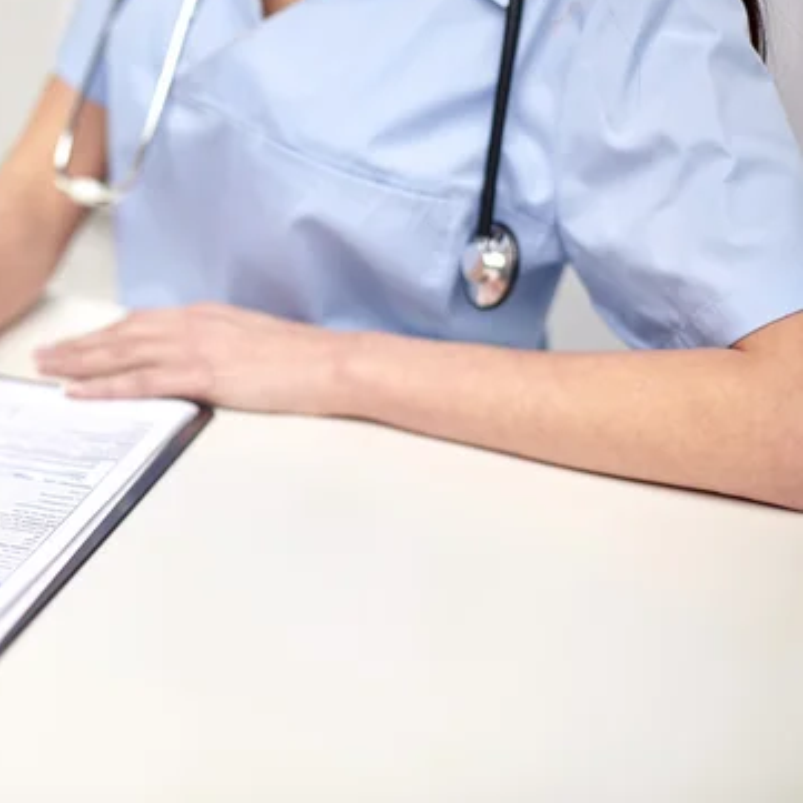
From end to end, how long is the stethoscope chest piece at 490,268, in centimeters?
I make the stethoscope chest piece at 490,268 about 4.6 cm.
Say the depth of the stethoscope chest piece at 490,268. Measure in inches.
Somewhere near 51.6 in.
